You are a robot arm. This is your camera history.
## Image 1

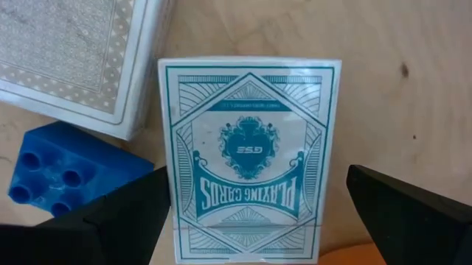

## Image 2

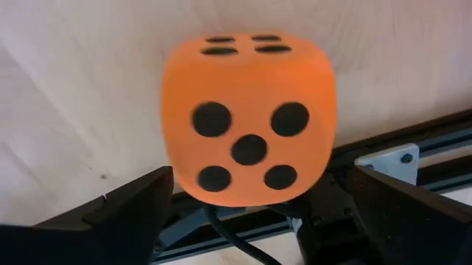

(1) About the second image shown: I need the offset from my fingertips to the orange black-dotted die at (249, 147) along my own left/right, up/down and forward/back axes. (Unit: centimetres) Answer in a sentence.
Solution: 0.5 cm left, 1.3 cm up and 0.1 cm forward to get there.
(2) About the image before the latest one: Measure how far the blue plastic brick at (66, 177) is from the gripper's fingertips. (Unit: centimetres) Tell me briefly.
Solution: Close to 8.1 cm.
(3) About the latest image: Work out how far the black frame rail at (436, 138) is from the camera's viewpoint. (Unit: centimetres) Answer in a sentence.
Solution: It's roughly 18.9 cm from the lens.
